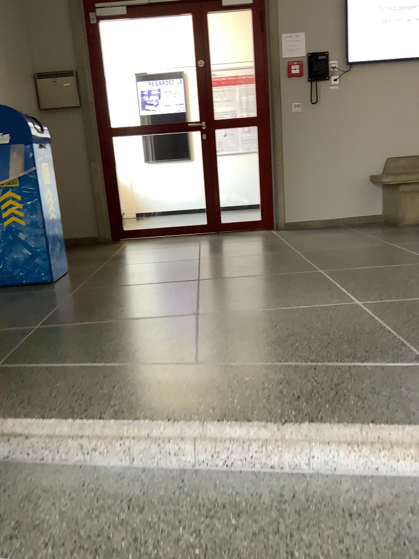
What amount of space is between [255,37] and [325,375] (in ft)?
12.6

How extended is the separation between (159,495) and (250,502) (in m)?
0.23

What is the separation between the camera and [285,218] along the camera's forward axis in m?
4.68

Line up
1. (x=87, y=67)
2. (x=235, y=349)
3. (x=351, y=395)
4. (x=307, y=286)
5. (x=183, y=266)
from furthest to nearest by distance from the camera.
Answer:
1. (x=87, y=67)
2. (x=183, y=266)
3. (x=307, y=286)
4. (x=235, y=349)
5. (x=351, y=395)

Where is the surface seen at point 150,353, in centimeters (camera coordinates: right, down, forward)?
(-21, 29, 168)

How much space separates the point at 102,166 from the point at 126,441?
3.69m

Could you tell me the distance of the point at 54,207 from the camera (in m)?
3.01

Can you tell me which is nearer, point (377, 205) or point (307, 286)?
point (307, 286)

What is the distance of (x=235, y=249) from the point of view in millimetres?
3793

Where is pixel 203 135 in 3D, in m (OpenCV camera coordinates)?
(-0.05, -1.35, 4.54)

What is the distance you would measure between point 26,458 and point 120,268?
6.64 feet

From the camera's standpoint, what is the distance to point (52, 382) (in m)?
1.51

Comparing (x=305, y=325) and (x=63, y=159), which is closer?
(x=305, y=325)

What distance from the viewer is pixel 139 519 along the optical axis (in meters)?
1.10

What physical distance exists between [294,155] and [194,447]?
12.4 feet

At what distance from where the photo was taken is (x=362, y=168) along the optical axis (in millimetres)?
4586

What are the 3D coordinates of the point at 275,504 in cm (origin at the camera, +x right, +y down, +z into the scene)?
(16, 56, 113)

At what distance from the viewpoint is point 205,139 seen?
4.55 meters

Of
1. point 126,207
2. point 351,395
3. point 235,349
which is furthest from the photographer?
point 126,207

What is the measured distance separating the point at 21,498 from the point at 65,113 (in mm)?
3947

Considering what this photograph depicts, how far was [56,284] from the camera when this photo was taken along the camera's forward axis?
2918 millimetres

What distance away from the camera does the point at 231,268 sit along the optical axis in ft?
9.88

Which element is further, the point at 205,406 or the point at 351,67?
the point at 351,67
